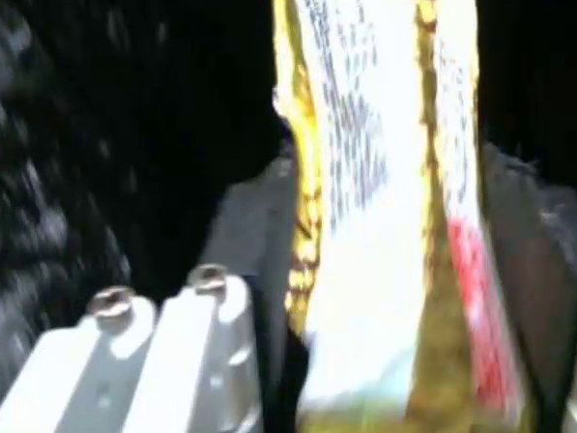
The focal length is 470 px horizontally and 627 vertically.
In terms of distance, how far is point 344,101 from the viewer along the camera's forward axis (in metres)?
0.116

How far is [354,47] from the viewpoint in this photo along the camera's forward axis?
0.377 feet

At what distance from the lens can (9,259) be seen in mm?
157

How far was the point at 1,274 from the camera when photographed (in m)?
0.154

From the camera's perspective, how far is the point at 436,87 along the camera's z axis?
0.110 m

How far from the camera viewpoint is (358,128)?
114mm

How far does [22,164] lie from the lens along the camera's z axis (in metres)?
0.169

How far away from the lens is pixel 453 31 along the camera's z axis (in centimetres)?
11.2
